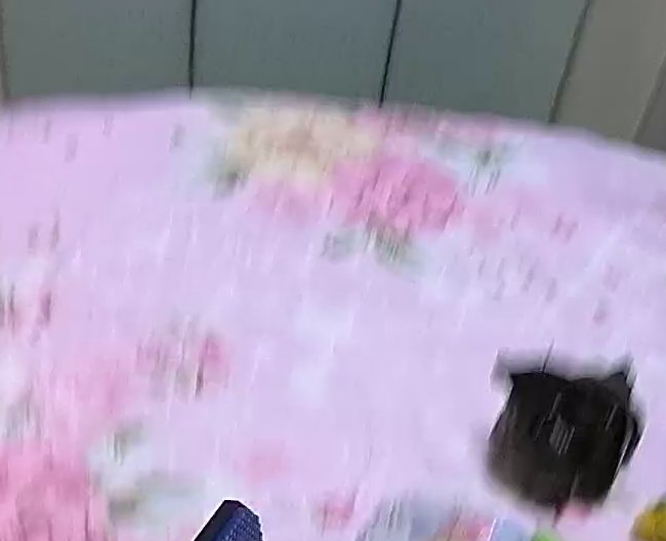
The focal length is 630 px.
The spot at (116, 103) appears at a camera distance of 41.7cm.
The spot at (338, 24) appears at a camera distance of 109.4cm.
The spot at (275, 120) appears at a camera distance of 42.4cm.
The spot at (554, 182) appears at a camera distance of 40.7cm.
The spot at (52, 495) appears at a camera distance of 20.8cm.
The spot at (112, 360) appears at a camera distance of 26.0cm.
